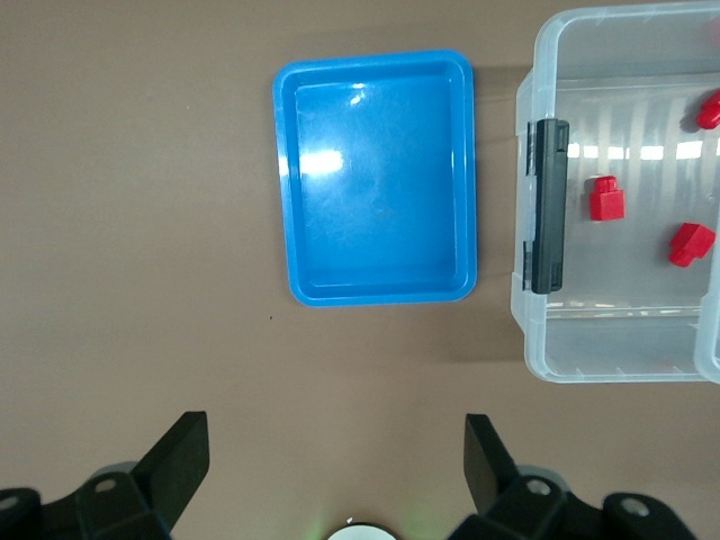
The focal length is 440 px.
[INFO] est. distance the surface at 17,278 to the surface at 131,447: 321 millimeters
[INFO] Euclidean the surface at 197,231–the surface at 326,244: 193 millimeters
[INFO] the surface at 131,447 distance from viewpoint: 712 millimeters
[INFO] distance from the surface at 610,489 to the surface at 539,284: 447 millimeters
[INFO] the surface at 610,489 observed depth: 683 millimeters
